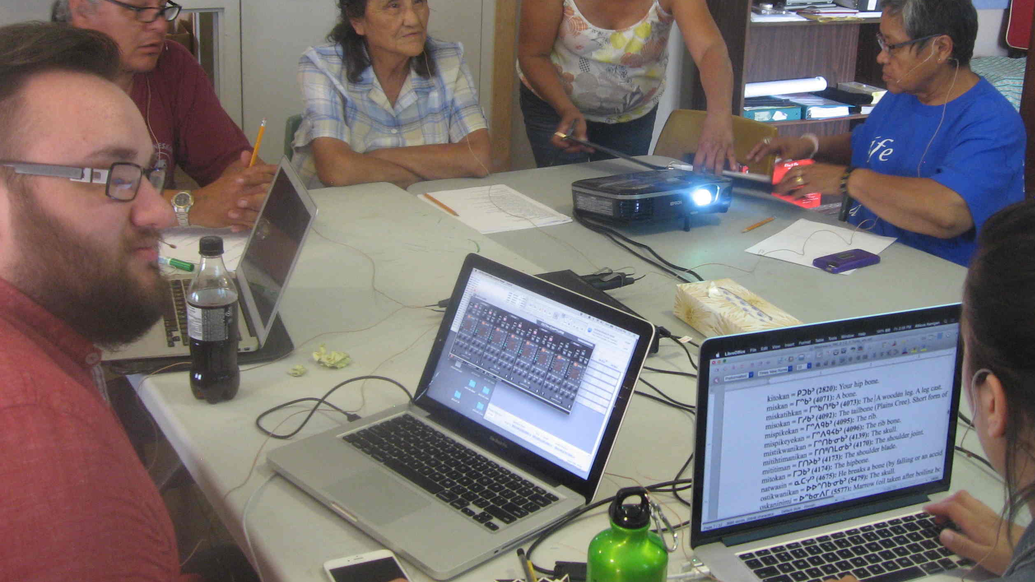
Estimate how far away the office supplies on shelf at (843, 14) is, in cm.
451.2
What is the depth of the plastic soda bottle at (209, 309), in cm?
140.8
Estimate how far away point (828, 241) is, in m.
2.21
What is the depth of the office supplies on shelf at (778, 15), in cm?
435.9
